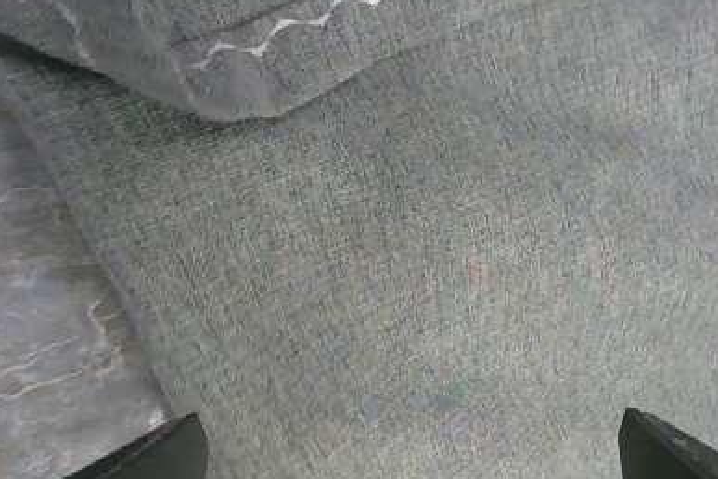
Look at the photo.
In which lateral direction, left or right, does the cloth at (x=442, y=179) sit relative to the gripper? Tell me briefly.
Right, that's it.
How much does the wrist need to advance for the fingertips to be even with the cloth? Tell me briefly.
Approximately 5 in.
